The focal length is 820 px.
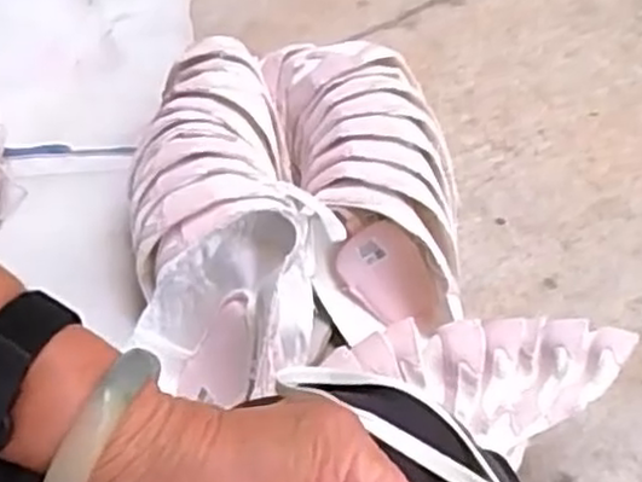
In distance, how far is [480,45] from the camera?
45.46 inches

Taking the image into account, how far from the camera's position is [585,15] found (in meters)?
1.200

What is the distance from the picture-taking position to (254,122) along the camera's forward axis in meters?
0.889

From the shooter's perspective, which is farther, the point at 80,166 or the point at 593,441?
the point at 80,166

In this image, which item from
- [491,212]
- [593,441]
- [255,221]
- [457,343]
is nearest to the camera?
[255,221]

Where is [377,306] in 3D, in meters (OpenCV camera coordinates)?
(0.059, 0.068, 0.861)

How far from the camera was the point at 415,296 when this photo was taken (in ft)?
2.777

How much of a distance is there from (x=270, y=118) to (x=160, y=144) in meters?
0.130

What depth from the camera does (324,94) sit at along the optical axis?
0.895 metres

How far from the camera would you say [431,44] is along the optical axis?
1149 mm

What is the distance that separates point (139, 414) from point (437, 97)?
2.882ft

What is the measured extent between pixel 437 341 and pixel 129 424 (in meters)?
0.474

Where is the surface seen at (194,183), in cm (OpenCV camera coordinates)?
(-12.4, -5.7, 80.0)

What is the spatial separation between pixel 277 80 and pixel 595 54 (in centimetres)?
47.7

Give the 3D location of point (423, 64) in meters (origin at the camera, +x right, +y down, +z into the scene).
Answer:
(0.138, -0.238, 1.120)

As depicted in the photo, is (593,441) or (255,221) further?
(593,441)

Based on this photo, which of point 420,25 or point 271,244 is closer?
point 271,244

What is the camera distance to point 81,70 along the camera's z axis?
1130 millimetres

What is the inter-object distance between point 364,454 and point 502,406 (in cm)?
40.4

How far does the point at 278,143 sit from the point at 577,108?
419 millimetres

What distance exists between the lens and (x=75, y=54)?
1150 millimetres

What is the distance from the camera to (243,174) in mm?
806

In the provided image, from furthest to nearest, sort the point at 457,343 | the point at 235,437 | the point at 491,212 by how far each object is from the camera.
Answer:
1. the point at 491,212
2. the point at 457,343
3. the point at 235,437
